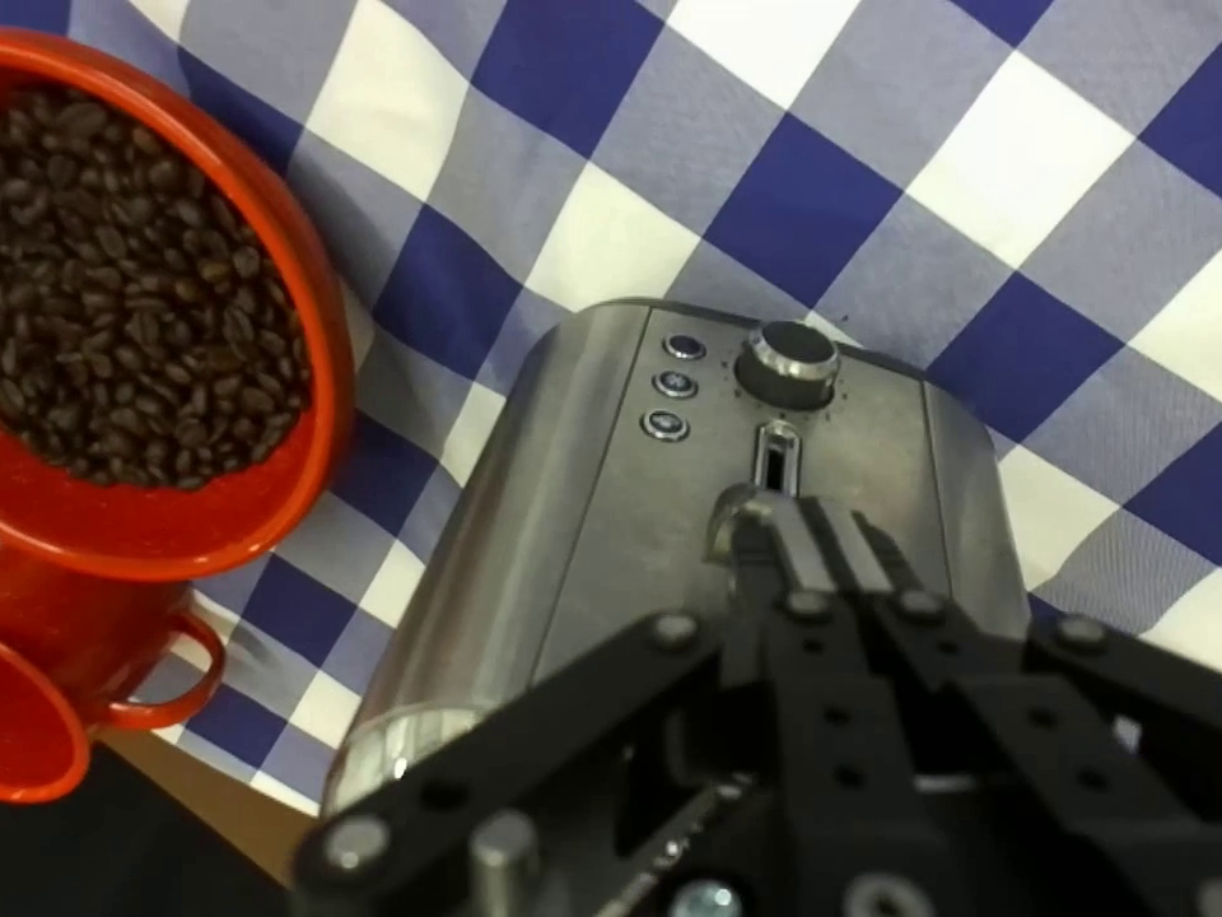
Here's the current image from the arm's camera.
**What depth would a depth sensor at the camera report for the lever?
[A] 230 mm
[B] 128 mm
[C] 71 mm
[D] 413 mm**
[A] 230 mm

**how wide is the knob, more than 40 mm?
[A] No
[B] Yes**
[A] No

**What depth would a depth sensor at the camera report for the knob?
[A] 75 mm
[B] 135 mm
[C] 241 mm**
[C] 241 mm

